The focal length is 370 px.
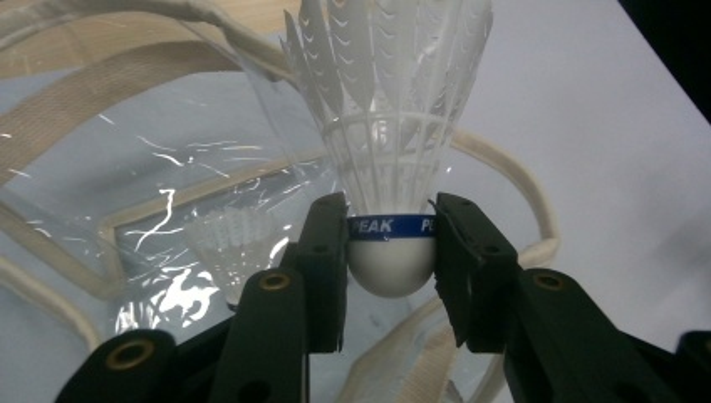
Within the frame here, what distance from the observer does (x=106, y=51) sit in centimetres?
19.9

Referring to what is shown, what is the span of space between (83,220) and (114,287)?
58 millimetres

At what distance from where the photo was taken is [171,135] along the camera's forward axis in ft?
1.02

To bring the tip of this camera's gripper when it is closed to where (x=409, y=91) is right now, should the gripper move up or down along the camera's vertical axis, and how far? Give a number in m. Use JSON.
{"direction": "up", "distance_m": 0.034}

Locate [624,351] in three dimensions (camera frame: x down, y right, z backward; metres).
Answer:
(0.023, 0.041, -0.054)

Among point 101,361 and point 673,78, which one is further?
point 673,78

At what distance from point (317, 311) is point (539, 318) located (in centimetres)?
4.4

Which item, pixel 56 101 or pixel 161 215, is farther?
pixel 161 215

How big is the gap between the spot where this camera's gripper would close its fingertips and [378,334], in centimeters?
21.5

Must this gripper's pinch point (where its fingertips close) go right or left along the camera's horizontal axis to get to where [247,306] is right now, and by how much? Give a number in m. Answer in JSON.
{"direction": "left", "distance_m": 0.029}

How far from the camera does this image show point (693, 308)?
394 mm

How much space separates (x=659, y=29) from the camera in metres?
0.54

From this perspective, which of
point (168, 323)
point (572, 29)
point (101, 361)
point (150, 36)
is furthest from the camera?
point (572, 29)

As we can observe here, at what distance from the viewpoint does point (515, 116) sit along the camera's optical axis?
41.7cm

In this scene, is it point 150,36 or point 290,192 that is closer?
point 150,36

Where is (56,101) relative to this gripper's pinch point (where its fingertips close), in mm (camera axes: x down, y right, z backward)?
(-62, -174, -84)

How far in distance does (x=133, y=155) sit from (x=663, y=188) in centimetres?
57.6

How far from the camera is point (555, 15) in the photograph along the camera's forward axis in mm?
493

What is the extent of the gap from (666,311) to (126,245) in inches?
20.64

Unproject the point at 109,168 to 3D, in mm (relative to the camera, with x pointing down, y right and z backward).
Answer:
(-27, -199, -292)

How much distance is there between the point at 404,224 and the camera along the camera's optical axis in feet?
0.30

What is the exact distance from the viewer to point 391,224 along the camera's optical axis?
91 mm

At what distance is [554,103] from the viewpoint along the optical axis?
0.44 m

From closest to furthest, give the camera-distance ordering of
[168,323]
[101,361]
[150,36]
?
[101,361], [150,36], [168,323]

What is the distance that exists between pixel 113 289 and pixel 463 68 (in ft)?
0.94

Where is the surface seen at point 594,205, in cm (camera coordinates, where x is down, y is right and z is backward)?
(0.4, 26.7, -40.5)

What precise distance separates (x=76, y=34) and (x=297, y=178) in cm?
17.8
